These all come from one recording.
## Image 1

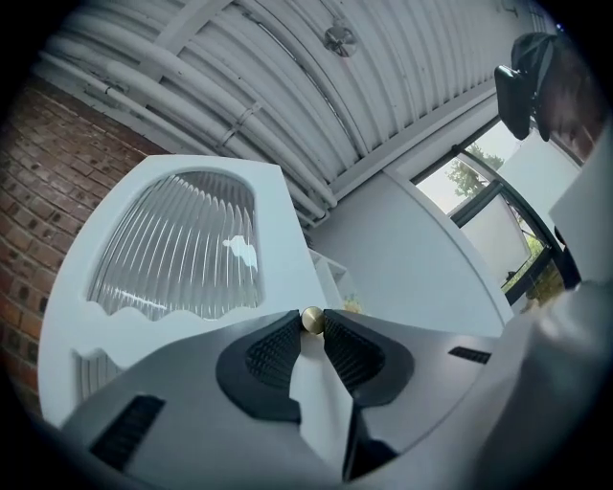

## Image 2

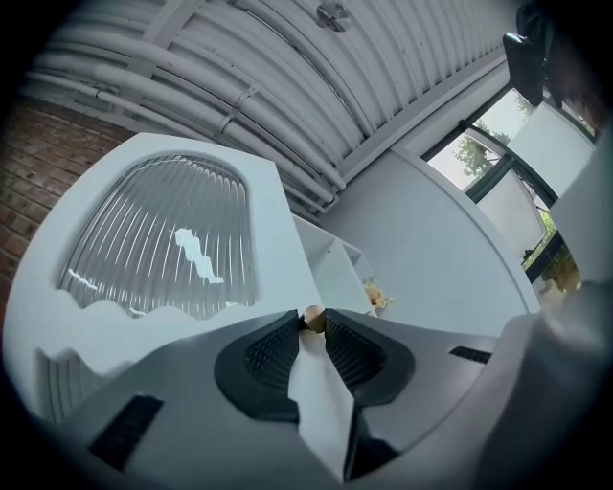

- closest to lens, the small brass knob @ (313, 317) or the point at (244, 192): The small brass knob @ (313, 317)
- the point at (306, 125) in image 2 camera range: 106 cm
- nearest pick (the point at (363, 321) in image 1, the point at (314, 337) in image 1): The point at (363, 321) in image 1
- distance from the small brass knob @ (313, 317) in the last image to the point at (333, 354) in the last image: 3 cm
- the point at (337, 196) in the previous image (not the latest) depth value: 148 cm
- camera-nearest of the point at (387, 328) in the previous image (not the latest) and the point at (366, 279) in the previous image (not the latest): The point at (387, 328) in the previous image (not the latest)
